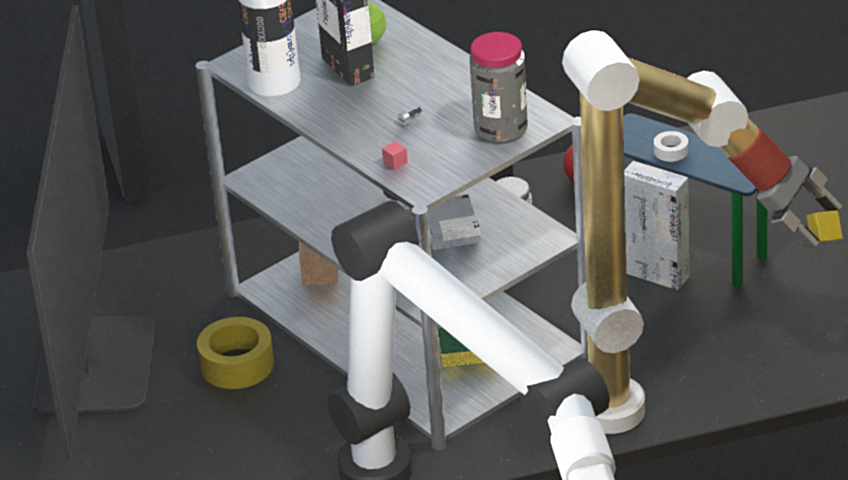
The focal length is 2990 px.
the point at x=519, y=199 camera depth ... 443 cm.
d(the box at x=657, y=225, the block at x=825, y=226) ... 32 cm.
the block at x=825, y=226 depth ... 430 cm.
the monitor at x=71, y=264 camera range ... 432 cm.
